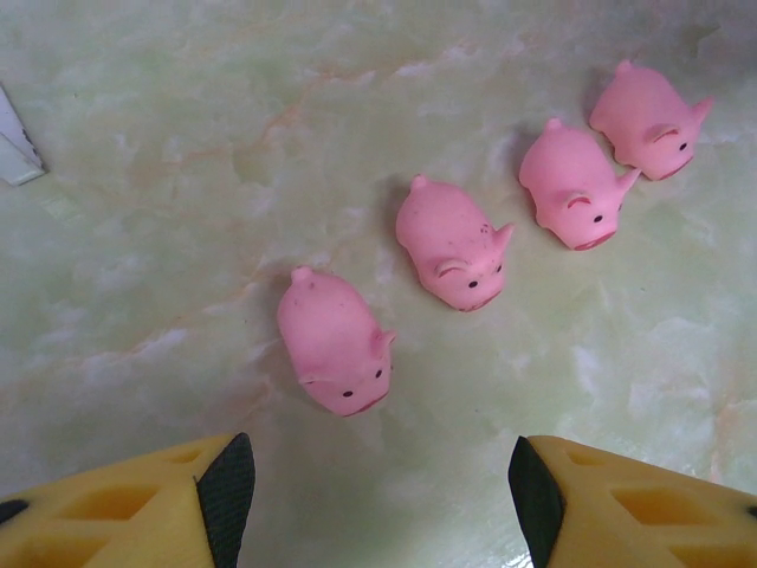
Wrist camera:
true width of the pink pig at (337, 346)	0.03 m
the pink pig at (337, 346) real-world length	0.05 m
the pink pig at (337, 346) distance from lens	0.14 m
